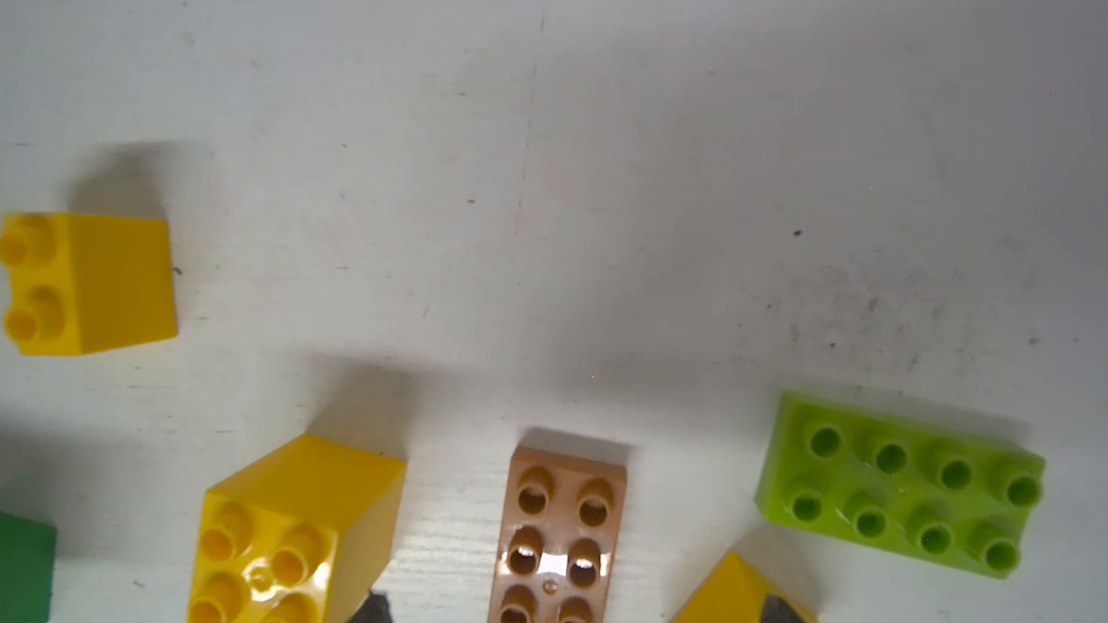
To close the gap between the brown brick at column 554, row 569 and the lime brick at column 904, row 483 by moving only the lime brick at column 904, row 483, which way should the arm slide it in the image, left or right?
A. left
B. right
A
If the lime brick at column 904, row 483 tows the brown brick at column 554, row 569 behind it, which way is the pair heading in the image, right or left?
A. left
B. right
B
